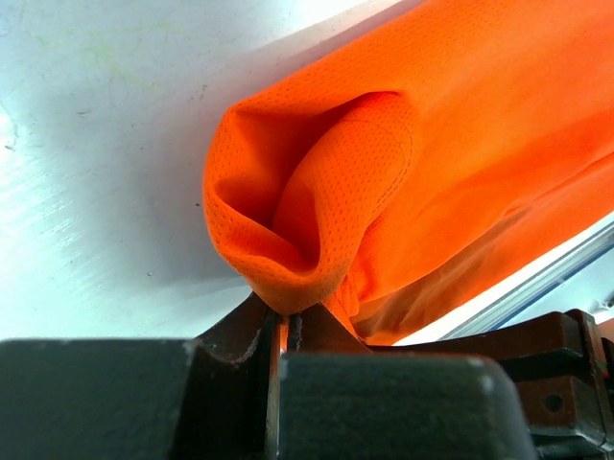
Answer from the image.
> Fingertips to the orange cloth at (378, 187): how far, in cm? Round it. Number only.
6
